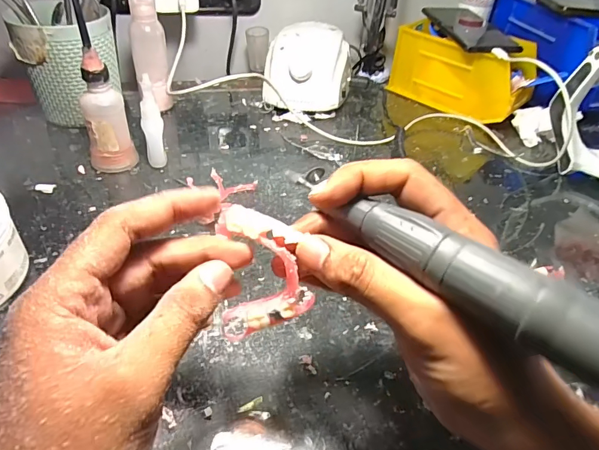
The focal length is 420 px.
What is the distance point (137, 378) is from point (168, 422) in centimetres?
10.6

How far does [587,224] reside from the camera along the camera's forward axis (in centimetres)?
47.4

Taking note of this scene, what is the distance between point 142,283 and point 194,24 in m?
0.50

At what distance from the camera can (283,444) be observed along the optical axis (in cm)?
23.6

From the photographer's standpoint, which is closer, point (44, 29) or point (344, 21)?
point (44, 29)

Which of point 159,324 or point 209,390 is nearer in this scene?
point 159,324

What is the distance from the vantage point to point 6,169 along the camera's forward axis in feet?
1.32

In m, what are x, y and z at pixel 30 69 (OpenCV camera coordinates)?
(-0.270, -0.156, 0.427)

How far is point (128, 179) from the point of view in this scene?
1.345 ft

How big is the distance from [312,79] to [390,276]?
0.39 metres

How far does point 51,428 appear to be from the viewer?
0.456 ft

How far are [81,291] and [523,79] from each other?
562 mm

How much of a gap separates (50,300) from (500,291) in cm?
16.5

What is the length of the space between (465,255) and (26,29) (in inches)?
17.19

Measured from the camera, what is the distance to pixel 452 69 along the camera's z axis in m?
0.54

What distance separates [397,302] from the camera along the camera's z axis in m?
0.17

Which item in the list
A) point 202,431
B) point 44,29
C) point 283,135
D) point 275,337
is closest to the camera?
point 202,431

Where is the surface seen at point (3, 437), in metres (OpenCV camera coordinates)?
(-0.097, 0.069, 0.139)

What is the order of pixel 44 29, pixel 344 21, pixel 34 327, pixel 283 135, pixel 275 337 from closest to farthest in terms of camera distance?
pixel 34 327, pixel 275 337, pixel 44 29, pixel 283 135, pixel 344 21

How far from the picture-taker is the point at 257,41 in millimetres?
564

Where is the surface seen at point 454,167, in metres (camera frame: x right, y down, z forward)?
(0.171, -0.064, 0.469)

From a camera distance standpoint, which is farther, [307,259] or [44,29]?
[44,29]

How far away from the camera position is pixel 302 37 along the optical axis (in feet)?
1.74
